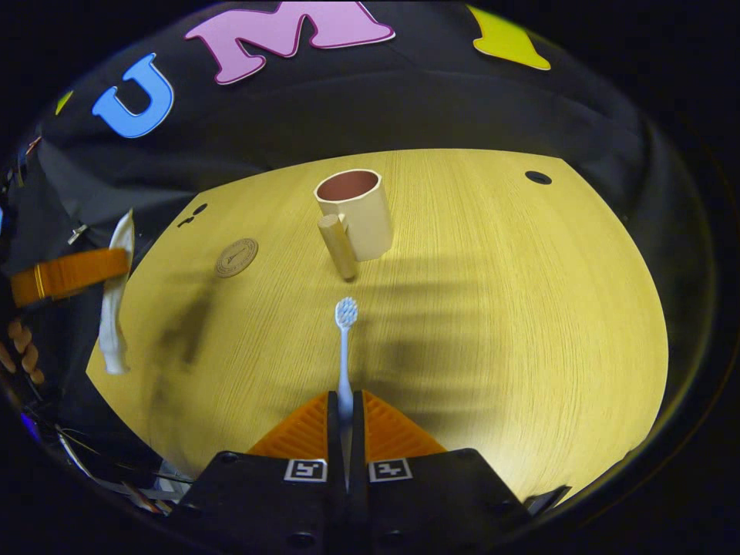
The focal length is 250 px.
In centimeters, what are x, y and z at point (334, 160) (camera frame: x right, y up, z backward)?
(-7.8, 32.4, -53.9)

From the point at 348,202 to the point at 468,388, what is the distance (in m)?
0.235

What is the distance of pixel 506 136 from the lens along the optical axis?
391mm

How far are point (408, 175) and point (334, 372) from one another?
15.54 inches

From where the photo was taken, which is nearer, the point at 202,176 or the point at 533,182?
the point at 533,182

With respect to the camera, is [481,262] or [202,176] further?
[202,176]

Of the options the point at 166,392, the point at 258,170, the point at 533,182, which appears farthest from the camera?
the point at 258,170

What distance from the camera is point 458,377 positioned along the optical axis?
20.2cm

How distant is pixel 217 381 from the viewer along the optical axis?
242mm

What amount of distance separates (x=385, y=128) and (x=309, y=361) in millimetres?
513

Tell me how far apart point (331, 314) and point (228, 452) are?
0.720 ft

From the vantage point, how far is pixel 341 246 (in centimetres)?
24.4

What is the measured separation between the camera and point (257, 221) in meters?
0.443

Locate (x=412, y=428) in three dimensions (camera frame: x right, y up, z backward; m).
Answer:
(0.022, -0.081, -0.096)

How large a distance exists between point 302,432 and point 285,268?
0.925 ft

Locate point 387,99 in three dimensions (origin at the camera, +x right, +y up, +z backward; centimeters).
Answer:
(4.7, 39.1, -36.4)

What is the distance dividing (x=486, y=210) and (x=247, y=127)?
1.769 feet

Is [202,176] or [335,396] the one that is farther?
[202,176]

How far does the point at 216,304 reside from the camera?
326 mm

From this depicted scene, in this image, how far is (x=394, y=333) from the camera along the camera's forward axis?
245 mm

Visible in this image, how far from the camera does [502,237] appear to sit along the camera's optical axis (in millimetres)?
291

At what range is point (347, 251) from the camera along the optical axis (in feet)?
0.827

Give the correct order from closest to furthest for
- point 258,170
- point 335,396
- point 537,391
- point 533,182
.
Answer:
1. point 335,396
2. point 537,391
3. point 533,182
4. point 258,170
